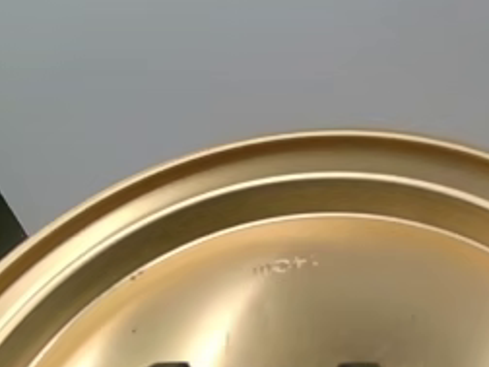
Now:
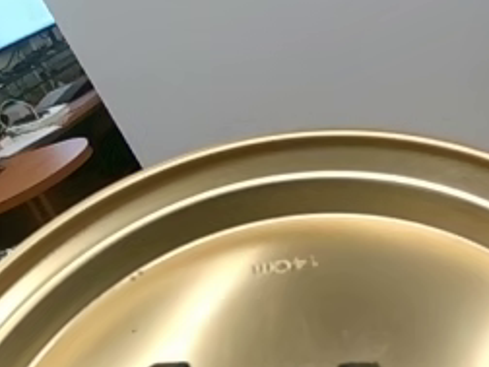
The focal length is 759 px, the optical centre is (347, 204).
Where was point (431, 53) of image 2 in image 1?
[320, 29]
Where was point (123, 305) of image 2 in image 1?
moved
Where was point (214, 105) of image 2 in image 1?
[50, 67]
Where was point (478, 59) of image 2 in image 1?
[375, 42]
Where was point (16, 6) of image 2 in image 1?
out of view
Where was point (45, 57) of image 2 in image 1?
out of view
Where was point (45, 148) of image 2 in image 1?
out of view
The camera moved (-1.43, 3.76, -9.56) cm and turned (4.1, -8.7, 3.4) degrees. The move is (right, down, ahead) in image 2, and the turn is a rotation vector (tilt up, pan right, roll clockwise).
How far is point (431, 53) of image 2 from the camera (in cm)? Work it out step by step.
Match in image 1: (320, 29)
Lens distortion: small
Corrected for the turn = (320, 29) rotated by (-4.1, 8.7, -3.4) degrees = (427, 83)
Shift in y = 83 − 53 = 30 px
Pixels from centre = 83 − 204 = -121 px
Depth = (focal length × move down − pixels from centre × move ahead) ÷ shift = (759 × 3.76 − (-121) × (-9.56)) ÷ 30 = (2853.84 − 1156.76) ÷ 30 = 1697.08 ÷ 30 = 56.6 cm
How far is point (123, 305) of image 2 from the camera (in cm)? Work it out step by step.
Match in image 1: it moved, so can't triangulate
Depth ≈ 17.1 cm
